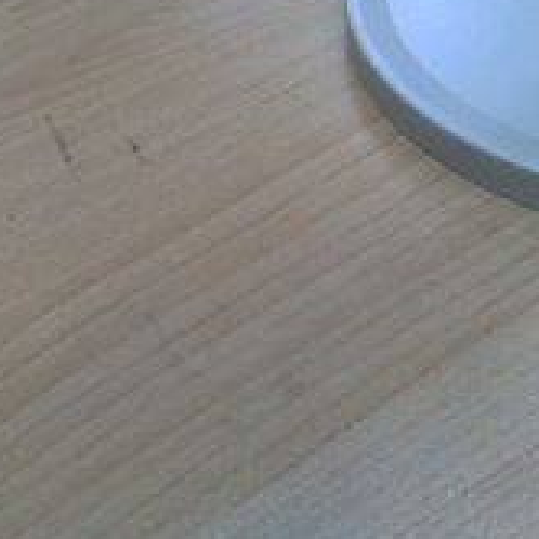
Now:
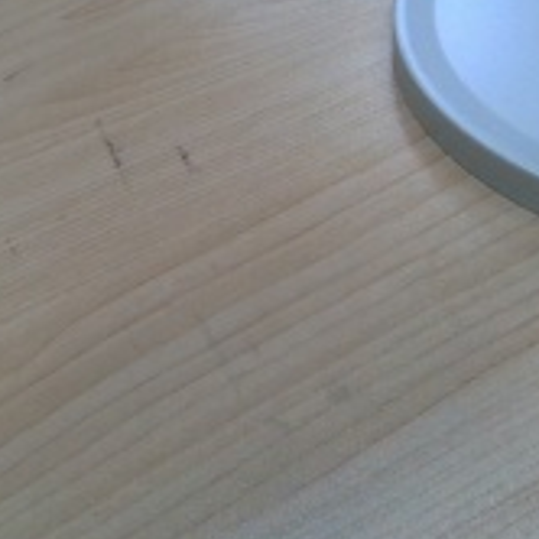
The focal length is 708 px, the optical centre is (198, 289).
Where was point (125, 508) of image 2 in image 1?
[77, 518]
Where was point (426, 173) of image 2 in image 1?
[382, 154]
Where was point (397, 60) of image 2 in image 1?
[351, 39]
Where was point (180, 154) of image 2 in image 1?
[131, 146]
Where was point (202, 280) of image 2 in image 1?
[155, 277]
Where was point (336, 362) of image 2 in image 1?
[290, 356]
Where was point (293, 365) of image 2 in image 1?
[247, 361]
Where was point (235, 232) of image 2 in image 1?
[187, 225]
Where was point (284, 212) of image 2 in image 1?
[237, 202]
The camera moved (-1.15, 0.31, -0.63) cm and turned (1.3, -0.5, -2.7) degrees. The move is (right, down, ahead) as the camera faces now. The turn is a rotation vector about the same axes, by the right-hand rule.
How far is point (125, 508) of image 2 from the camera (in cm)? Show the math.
In image 1: (77, 518)
Lens distortion: small
With the camera's turn undone = (77, 518) rotated by (-1.3, 0.5, 2.7) degrees = (71, 530)
Disparity in x = 71 - 125 = -54 px
Pixels from centre = 71 - 198 = -127 px
Depth = (focal length · move right - pixels from centre · move ahead) / disparity = (708 · (-1.15) - (-127) · (-0.63)) / (-54) = (-814.2 - 80.01) / (-54) = -894.21 / (-54) = 16.6 cm
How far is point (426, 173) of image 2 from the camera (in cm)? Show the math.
In image 1: (382, 154)
Lens distortion: small
With the camera's turn undone = (382, 154) rotated by (-1.3, 0.5, 2.7) degrees = (394, 179)
Disparity in x = 394 - 426 = -32 px
Pixels from centre = 394 - 198 = 196 px
Depth = (focal length · move right - pixels from centre · move ahead) / disparity = (708 · (-1.15) - 196 · (-0.63)) / (-32) = (-814.2 - (-123.48)) / (-32) = -690.72 / (-32) = 21.6 cm
